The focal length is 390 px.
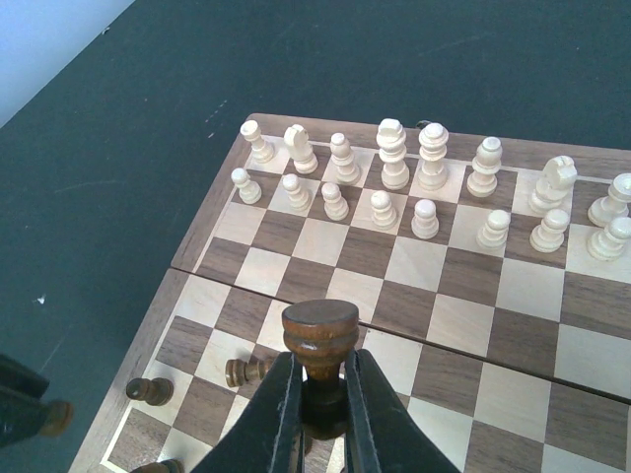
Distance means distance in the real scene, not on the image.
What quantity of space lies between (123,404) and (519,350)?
22.8 centimetres

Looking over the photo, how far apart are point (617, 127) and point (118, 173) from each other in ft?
1.330

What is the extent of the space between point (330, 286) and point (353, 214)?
0.051 m

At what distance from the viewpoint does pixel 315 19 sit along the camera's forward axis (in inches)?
15.53

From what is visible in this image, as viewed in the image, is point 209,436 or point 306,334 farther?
point 209,436

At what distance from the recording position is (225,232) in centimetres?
27.1

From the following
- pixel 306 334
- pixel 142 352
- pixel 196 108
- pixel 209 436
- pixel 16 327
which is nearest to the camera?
pixel 306 334

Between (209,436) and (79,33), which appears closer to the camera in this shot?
(209,436)

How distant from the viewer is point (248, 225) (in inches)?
10.59

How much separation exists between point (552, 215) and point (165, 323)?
0.235 m

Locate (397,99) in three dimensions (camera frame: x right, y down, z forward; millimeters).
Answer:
(71, -115, 319)

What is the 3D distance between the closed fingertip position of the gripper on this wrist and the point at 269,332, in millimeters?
140

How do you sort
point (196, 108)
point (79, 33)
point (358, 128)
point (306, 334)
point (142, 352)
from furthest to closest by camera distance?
point (79, 33), point (196, 108), point (358, 128), point (142, 352), point (306, 334)

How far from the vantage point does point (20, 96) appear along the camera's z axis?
515 mm

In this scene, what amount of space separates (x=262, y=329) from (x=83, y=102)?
37.2cm

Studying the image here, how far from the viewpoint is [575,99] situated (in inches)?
10.93

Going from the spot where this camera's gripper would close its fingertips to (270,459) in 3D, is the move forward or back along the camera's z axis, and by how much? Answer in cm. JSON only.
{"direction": "back", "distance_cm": 4.4}

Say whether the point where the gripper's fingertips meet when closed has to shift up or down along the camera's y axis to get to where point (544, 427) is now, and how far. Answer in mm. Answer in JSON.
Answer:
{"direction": "down", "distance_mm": 55}

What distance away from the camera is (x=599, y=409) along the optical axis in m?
0.175

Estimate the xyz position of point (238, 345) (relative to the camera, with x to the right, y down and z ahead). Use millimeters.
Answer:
(-44, 65, 232)

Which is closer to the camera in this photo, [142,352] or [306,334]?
[306,334]

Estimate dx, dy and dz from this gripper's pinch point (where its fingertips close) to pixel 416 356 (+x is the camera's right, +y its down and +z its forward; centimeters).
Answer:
(5.3, 3.0, 10.8)

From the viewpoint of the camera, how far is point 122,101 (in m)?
0.417

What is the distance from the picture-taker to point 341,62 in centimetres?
35.5

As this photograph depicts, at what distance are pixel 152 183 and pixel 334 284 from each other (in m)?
0.208

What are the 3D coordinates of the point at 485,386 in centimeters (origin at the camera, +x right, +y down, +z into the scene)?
(8.6, 7.4, 19.0)

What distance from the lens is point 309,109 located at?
33.8 centimetres
